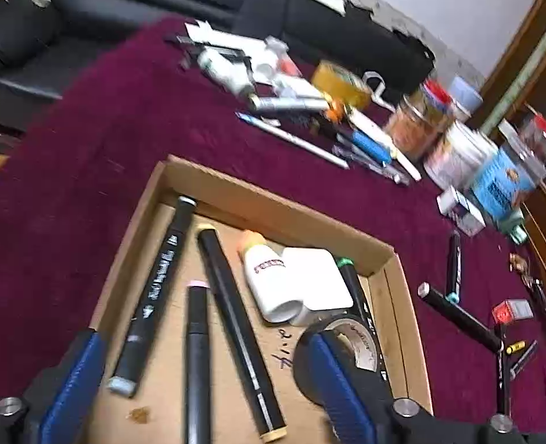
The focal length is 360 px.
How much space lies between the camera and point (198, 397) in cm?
15.9

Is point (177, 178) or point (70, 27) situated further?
point (70, 27)

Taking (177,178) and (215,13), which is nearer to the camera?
(177,178)

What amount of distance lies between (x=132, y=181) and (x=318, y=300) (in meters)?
0.16

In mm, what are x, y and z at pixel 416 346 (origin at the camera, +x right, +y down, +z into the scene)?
(108, 87, 236)

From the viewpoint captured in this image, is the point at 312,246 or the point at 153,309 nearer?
the point at 153,309

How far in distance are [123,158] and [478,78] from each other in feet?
7.12

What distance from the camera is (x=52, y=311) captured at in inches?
6.30

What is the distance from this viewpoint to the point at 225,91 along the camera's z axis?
1.425 feet

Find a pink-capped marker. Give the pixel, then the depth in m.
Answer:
(197, 414), 0.153 m

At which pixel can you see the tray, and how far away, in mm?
(288, 211), 264 mm

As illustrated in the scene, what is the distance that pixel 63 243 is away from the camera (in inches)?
7.49

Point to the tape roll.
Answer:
(352, 339)

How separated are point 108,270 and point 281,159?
23.6 cm

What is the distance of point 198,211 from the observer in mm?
261

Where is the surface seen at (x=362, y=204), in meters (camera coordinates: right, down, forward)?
(0.103, -0.021, 0.400)

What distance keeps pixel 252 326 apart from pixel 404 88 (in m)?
1.69

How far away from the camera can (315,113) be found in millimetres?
487

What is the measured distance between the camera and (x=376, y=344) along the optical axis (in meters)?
0.23

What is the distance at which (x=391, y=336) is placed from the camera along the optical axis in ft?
0.85
